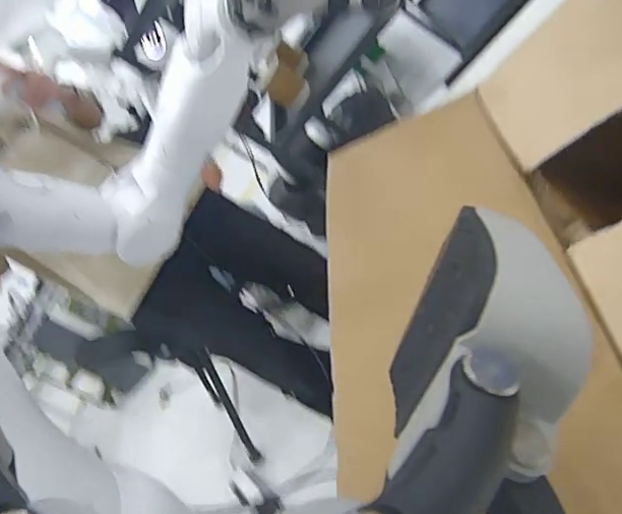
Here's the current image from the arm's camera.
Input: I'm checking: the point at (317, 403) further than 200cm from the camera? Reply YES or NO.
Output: NO.
